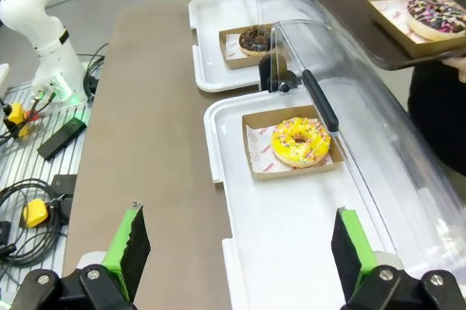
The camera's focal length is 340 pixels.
Which of the chocolate donut at (x=254, y=40) or the yellow donut at (x=301, y=139) survives longer if the picture is cropped upward from its bottom?
the chocolate donut
If y grows downward from the top of the photo, does the chocolate donut at (x=254, y=40) have a smaller y than the yellow donut at (x=301, y=139)?
yes
